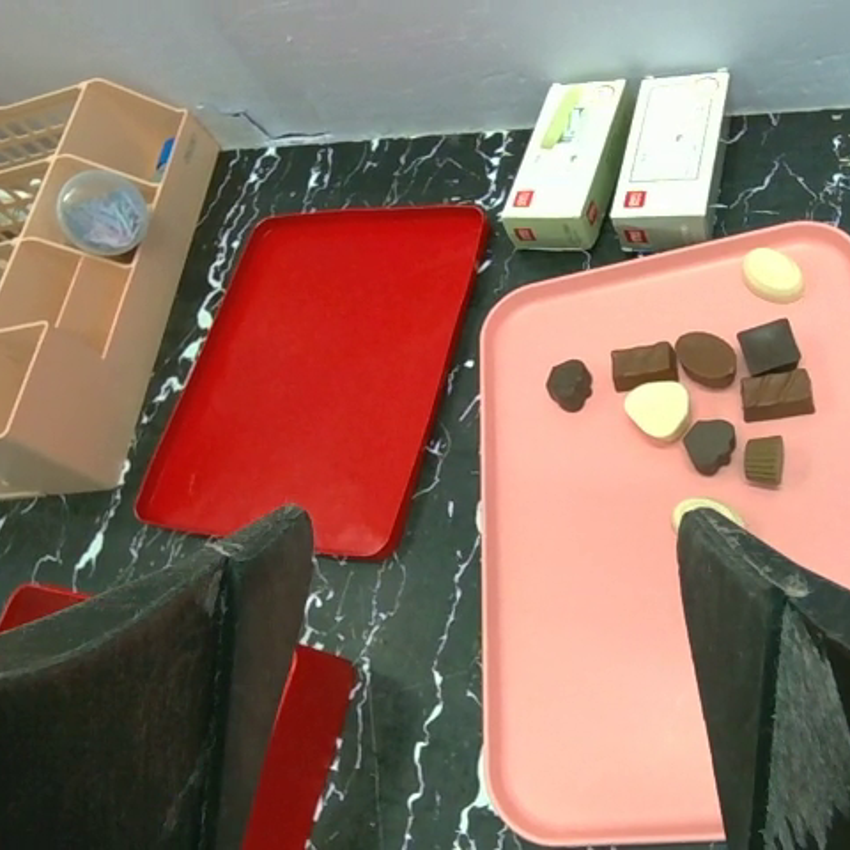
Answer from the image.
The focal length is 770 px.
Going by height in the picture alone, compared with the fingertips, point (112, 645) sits lower.
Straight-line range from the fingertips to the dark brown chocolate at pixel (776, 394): 27 centimetres.
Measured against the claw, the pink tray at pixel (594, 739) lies right.
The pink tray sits 36 centimetres from the camera.
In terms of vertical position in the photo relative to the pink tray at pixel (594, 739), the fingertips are further up.
